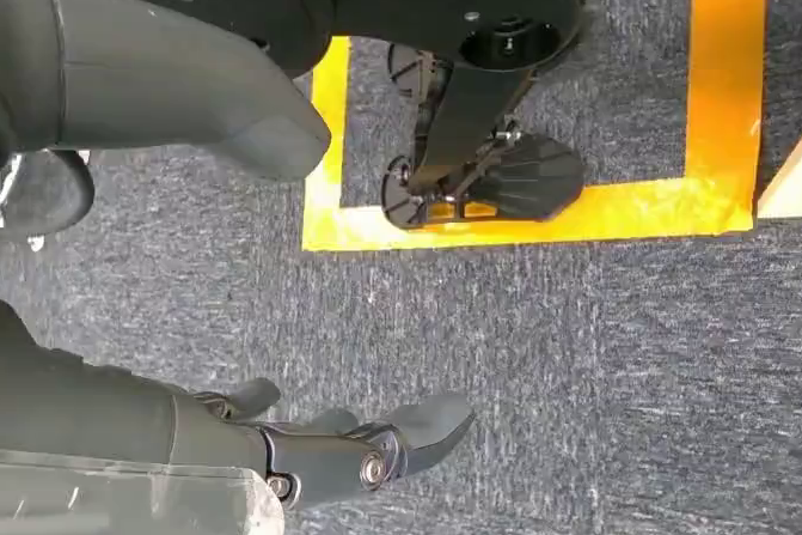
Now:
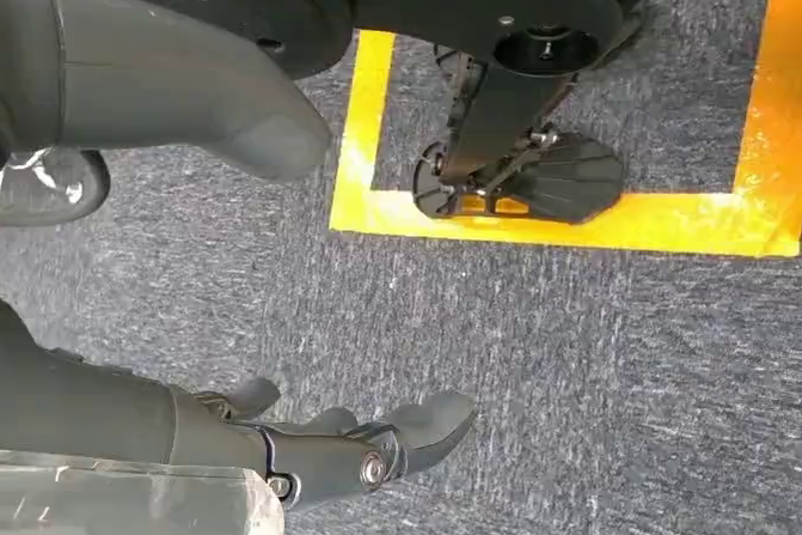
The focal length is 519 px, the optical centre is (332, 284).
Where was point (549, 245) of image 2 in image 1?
[520, 244]
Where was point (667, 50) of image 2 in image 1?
[607, 51]
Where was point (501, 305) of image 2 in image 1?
[480, 307]
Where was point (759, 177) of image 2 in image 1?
[707, 160]
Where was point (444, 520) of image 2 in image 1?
[448, 529]
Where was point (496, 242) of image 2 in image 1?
[469, 246]
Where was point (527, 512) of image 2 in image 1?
[530, 510]
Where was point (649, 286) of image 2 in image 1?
[620, 273]
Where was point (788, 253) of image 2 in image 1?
[743, 227]
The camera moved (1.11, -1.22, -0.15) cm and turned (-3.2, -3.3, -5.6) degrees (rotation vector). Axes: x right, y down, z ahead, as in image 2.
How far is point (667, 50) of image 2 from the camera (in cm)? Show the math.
Match in image 1: (607, 51)
Lens distortion: small
Without the rotation = (607, 51) rotated by (3.2, 3.3, 5.6) degrees = (679, 38)
Parallax in x = 679 − 667 = 12 px
Pixels from centre = 679 − 332 = 347 px
Depth = (focal length × move right − pixels from centre × move ahead) / parallax = (519 × 1.11 − 347 × (-0.15)) / 12 = (576.09 − (-52.05)) / 12 = 628.14 / 12 = 52.3 cm
